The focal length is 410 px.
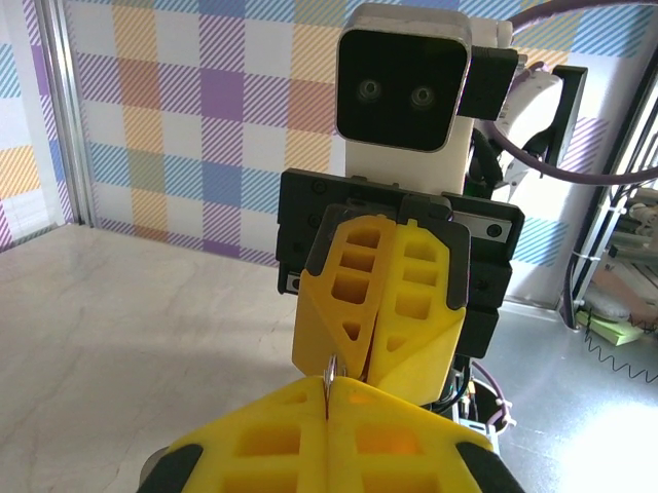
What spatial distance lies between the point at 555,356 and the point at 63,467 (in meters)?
0.650

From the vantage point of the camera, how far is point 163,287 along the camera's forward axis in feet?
2.232

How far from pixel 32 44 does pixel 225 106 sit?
1.226ft

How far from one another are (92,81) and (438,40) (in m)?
0.889

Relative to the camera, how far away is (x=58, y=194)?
0.866m

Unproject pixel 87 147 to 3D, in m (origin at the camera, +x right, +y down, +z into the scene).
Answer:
(-0.510, -0.218, 0.867)

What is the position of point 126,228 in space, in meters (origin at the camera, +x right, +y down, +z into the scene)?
(-0.457, -0.046, 0.935)

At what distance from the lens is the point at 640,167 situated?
608 mm

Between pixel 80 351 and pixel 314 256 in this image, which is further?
pixel 80 351

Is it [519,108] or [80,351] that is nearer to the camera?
[519,108]

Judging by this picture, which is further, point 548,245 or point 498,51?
point 548,245

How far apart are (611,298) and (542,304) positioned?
0.367 ft

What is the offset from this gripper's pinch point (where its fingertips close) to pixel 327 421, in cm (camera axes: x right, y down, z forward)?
(0.0, -0.5, -2.2)

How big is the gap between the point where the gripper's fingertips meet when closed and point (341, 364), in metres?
0.014

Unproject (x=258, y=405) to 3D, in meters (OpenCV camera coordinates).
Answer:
(-0.012, 0.030, 0.077)

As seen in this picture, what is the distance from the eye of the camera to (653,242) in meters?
1.028

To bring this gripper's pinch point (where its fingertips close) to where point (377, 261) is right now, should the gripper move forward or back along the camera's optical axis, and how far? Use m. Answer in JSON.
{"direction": "forward", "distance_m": 0.034}

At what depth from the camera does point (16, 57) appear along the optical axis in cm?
72.4

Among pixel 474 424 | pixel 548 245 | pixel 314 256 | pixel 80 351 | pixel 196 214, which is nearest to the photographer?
pixel 314 256

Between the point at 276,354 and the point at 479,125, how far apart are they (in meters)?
0.390

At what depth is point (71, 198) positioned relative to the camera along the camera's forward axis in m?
0.895

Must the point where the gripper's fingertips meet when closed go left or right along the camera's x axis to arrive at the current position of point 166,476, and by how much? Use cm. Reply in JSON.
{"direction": "left", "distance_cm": 2.3}

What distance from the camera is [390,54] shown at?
0.428 feet

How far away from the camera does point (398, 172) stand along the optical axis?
171mm

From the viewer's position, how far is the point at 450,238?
139mm

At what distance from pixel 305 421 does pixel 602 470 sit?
20.91 inches

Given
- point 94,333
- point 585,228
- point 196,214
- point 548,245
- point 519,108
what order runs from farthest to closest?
point 196,214 > point 548,245 > point 585,228 > point 94,333 > point 519,108
